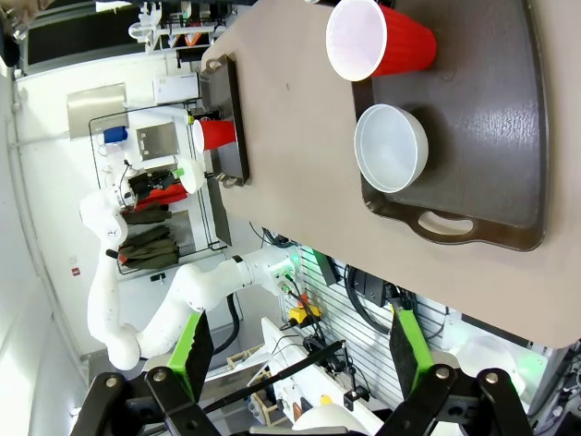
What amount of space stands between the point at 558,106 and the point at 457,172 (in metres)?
0.157

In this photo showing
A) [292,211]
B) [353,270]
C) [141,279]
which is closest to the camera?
[292,211]

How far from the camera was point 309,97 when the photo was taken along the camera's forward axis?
0.612 m

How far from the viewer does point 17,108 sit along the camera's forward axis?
2955 millimetres

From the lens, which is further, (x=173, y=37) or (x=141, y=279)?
(x=141, y=279)

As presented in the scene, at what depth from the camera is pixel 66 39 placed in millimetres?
3089

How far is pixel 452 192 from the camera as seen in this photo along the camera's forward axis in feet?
1.285

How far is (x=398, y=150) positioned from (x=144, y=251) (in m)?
4.041

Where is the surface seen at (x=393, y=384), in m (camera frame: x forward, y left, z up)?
(0.819, -0.287, -0.461)

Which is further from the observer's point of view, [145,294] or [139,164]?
[145,294]

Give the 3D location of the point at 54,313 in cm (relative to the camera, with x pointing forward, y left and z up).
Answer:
(352.8, 314.2, -124.6)

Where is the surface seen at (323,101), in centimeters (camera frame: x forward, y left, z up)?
(57.8, -6.0, 21.1)

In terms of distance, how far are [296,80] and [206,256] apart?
158.45 inches

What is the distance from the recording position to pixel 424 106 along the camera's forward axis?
0.392 metres

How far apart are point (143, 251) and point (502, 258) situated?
4.168m

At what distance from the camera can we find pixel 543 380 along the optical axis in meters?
0.409

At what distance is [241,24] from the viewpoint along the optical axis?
77.4 centimetres

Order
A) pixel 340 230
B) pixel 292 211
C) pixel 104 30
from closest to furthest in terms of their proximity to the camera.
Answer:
pixel 340 230, pixel 292 211, pixel 104 30

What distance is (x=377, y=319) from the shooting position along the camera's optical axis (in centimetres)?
82.3

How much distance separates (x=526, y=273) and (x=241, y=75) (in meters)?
0.804

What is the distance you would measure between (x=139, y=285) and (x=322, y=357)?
13.115ft

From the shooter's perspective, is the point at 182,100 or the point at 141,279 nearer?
the point at 182,100

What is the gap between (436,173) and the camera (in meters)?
0.406
